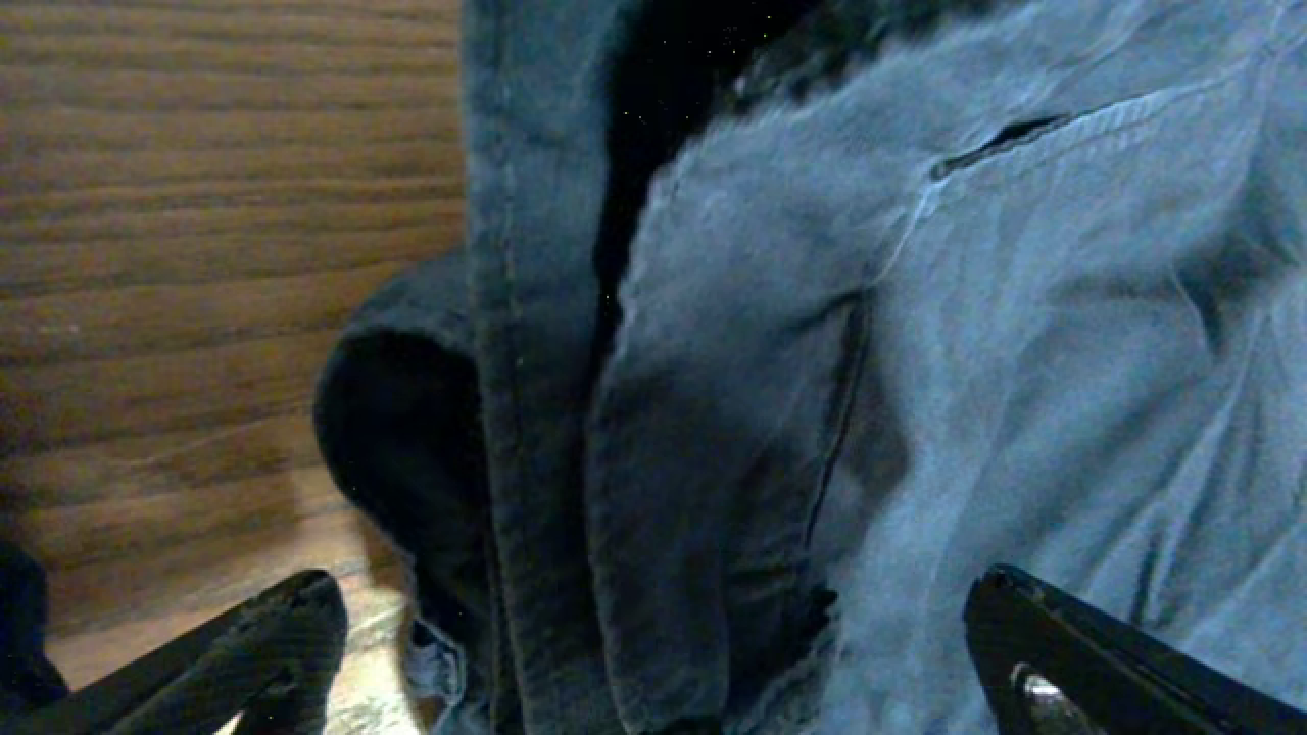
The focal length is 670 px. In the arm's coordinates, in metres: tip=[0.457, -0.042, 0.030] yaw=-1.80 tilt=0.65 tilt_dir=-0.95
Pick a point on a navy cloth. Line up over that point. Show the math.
Navy cloth: at (838, 354)
Spot straight below the gripper: (562, 540)
Gap right in the picture ≈ 0.068 m
Gap up in the picture ≈ 0.038 m
Picture right, in the arm's axes = (cos(yaw), sin(yaw)) = (cos(-1.80), sin(-1.80)) = (-0.227, -0.974)
Picture up, in the arm's axes = (-sin(yaw), cos(yaw)) = (0.974, -0.227)
Move = gap right × picture right + gap up × picture up = 0.068 × (-0.227, -0.974) + 0.038 × (0.974, -0.227) = (0.022, -0.075) m
New position = tip + move = (0.457, -0.042) + (0.022, -0.075) = (0.479, -0.117) m
Distance to move = √(0.022² + (-0.075)²) = 0.078 m
Lined up already (within 0.02 m)? 0.078 ≥ 0.02, so no
